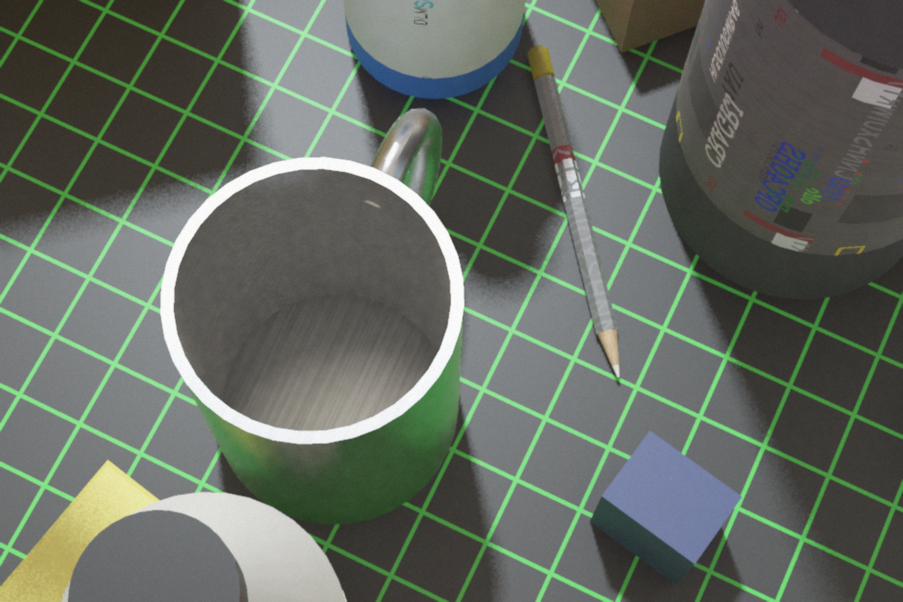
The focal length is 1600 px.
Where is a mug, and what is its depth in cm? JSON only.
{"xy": [324, 326], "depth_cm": 49.7}
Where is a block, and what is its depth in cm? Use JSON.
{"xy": [664, 508], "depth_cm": 44.6}
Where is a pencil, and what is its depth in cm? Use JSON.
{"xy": [575, 202], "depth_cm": 50.8}
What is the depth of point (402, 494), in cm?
47.0
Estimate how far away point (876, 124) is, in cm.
38.6
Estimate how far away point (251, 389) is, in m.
0.490
